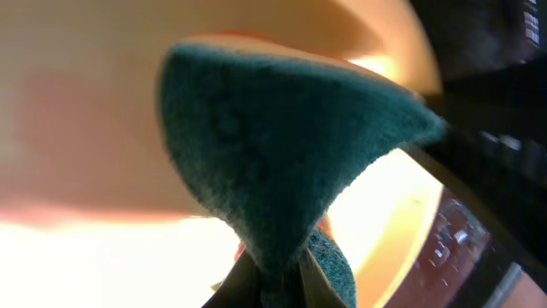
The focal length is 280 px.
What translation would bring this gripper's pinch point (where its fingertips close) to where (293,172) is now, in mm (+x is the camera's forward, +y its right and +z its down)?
(-24, 6, -29)

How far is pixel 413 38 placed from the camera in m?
0.106

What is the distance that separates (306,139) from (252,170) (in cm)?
1.6

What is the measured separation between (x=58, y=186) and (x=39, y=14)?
5.0cm

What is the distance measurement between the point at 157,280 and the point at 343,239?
8.5 cm

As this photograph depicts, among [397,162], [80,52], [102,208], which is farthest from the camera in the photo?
[397,162]

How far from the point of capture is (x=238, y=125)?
0.227 feet

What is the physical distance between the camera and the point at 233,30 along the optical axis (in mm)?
86

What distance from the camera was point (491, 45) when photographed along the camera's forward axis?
0.388ft

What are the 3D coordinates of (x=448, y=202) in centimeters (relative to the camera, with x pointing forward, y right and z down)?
(15.3, 9.6, 2.7)

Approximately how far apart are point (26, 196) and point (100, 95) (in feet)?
0.128

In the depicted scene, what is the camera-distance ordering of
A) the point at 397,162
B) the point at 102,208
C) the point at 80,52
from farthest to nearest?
the point at 397,162 → the point at 102,208 → the point at 80,52

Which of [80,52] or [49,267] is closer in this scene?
[80,52]

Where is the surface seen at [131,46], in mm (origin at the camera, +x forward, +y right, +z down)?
(80, -42, -31)

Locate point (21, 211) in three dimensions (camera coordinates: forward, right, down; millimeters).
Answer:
(86, -80, 18)

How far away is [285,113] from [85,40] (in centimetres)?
5.8

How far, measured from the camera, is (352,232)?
0.439 feet

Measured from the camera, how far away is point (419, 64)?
0.362 ft

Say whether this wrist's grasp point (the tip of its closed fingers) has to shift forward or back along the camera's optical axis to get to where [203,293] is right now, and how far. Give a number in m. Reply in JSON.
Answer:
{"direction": "forward", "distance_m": 0.027}

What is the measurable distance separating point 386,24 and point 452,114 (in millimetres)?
40

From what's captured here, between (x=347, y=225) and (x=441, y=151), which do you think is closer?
(x=441, y=151)

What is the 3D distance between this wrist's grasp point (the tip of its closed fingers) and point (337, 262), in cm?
2.9

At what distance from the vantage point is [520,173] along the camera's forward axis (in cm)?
8.1

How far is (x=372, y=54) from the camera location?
4.08 inches

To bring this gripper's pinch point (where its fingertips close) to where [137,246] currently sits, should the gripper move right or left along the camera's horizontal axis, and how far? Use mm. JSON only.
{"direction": "left", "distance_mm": 54}

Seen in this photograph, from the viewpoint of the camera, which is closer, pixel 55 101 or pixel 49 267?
pixel 55 101

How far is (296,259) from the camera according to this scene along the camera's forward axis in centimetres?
7.5
